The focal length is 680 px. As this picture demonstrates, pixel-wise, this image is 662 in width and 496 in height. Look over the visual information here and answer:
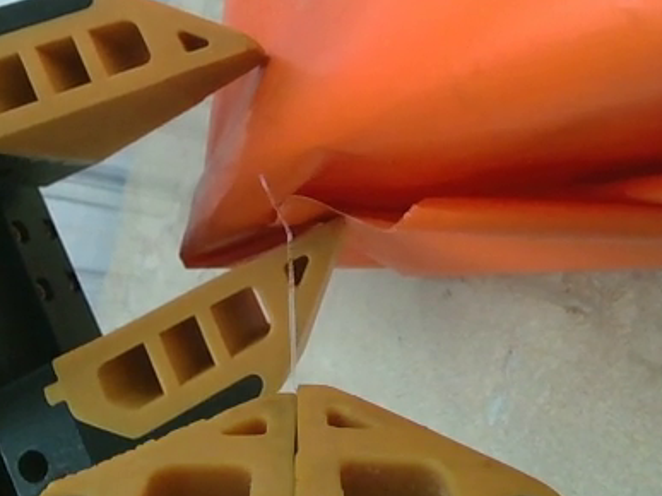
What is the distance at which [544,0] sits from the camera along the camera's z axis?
61 mm

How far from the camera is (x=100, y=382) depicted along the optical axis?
0.415 ft

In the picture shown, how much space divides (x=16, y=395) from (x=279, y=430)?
70 millimetres

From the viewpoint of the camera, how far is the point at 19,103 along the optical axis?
0.432 ft

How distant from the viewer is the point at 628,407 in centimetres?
13.8

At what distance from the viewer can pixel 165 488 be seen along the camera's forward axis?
0.074 meters

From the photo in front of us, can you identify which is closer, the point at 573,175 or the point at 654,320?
the point at 573,175

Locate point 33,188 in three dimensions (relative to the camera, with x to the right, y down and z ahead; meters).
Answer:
(-0.079, -0.016, 0.173)

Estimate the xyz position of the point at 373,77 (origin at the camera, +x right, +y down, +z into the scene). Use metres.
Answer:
(0.006, -0.023, 0.089)

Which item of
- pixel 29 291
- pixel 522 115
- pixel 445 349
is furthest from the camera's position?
pixel 445 349

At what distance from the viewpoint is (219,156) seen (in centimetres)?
15.1

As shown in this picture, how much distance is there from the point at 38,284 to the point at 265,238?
6.2 cm

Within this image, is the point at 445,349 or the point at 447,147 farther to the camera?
the point at 445,349

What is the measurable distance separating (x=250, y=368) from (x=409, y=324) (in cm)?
8.4

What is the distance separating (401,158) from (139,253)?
528mm

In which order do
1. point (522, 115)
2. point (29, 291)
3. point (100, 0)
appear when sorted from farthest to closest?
point (29, 291) → point (100, 0) → point (522, 115)

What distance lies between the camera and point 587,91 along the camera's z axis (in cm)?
6.3

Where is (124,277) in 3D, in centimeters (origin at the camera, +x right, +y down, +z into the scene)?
(-19.5, 2.8, 63.1)

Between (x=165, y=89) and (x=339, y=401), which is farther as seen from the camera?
(x=165, y=89)

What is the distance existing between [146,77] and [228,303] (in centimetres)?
4.8

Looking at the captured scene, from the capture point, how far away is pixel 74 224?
706 mm

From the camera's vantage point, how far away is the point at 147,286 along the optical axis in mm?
538

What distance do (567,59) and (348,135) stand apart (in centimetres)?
3.9
